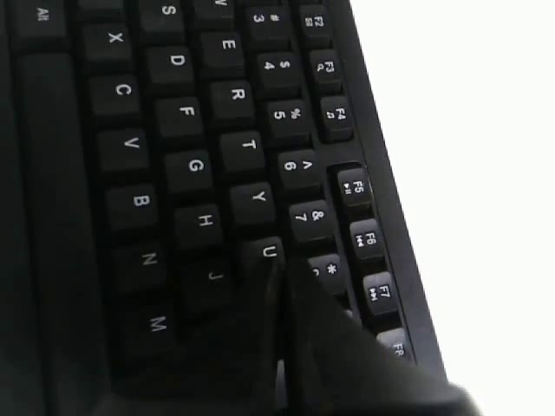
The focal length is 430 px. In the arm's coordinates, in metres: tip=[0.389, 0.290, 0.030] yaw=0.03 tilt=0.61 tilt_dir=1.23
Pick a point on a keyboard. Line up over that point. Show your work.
Keyboard: at (189, 140)
Going straight down, the gripper lands at: (265, 306)
Offset right in the picture: about -0.026 m
Offset up in the picture: about 0.055 m
Picture right, in the arm's axes = (cos(yaw), sin(yaw)) = (cos(0.03), sin(0.03)) = (1.000, 0.030)
Picture up, in the arm's axes = (-sin(yaw), cos(yaw)) = (-0.030, 1.000)
Move = offset right * picture right + offset up * picture up = -0.026 * (1.000, 0.030) + 0.055 * (-0.030, 1.000) = (-0.028, 0.054) m
Goal = tip + move = (0.389, 0.290) + (-0.028, 0.054) = (0.361, 0.344) m
Length of the move = sqrt((-0.028)^2 + 0.054^2) = 0.061 m
Lined up before moving (within 0.02 m)? 0.061 >= 0.02, so no
